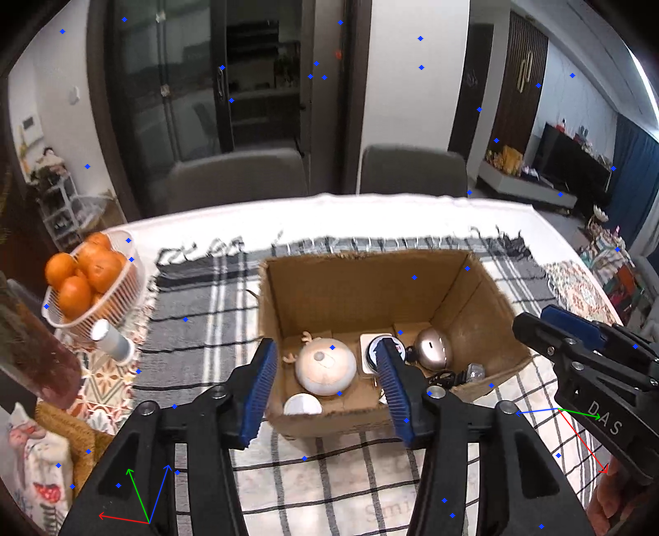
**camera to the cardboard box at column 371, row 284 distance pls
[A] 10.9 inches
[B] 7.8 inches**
[A] 10.9 inches

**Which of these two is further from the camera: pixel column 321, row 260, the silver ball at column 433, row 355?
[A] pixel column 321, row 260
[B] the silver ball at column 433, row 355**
[B] the silver ball at column 433, row 355

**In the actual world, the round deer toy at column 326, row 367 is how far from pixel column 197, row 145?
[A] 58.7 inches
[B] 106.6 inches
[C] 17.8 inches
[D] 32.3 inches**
[A] 58.7 inches

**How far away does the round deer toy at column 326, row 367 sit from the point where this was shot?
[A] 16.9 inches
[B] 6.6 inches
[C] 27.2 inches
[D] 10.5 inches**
[D] 10.5 inches

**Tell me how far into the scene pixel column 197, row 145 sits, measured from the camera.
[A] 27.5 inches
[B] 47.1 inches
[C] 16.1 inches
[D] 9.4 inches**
[B] 47.1 inches

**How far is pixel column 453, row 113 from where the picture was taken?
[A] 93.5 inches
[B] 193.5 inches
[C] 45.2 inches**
[C] 45.2 inches

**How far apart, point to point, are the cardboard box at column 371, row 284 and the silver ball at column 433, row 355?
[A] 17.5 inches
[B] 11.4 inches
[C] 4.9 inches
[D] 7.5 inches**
[C] 4.9 inches

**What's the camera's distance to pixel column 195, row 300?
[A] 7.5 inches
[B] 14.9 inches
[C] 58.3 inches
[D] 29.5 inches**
[B] 14.9 inches

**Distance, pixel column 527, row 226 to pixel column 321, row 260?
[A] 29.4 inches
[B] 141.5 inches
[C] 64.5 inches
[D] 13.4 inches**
[A] 29.4 inches

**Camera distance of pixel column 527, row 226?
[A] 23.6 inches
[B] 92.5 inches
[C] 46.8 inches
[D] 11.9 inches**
[A] 23.6 inches

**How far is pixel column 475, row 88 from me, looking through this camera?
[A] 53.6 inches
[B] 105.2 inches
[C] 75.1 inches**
[C] 75.1 inches

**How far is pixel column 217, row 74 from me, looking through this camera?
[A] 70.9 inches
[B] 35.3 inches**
[B] 35.3 inches

